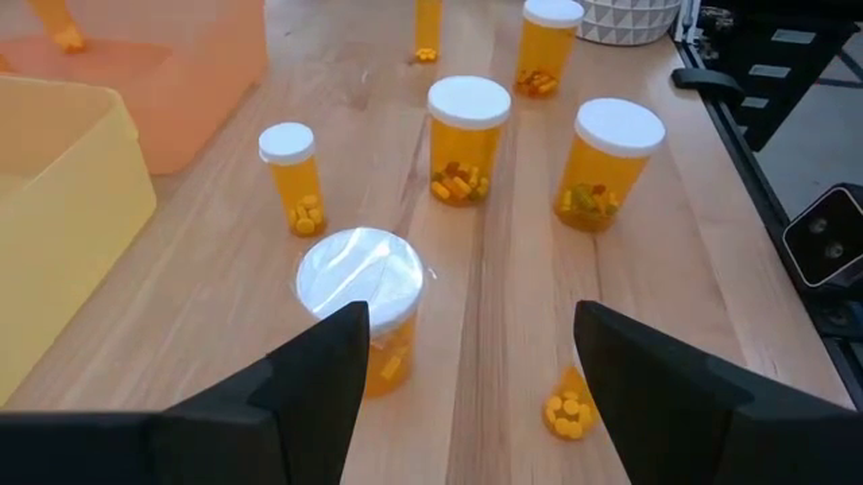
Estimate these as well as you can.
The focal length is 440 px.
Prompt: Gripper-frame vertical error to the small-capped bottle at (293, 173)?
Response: 1.6 centimeters up

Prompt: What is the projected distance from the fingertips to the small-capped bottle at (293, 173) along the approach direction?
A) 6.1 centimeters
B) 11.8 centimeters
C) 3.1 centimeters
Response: B)

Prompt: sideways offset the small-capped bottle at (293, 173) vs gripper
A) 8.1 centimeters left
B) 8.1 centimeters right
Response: A)

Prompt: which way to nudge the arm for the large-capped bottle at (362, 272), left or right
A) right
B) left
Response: B)

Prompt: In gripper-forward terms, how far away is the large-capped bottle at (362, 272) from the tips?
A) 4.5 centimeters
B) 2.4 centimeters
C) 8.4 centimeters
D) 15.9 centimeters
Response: A)

